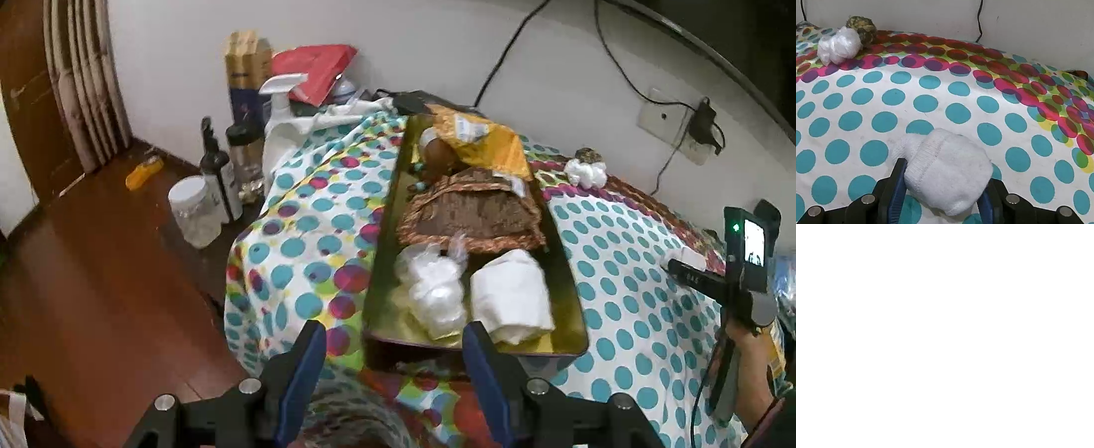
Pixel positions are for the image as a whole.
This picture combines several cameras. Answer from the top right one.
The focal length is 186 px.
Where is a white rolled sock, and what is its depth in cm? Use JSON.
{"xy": [947, 170], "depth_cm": 9.5}
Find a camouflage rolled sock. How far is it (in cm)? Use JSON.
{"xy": [861, 28], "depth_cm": 22.0}
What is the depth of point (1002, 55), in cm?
26.3
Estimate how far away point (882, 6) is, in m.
0.272
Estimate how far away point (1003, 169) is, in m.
0.140
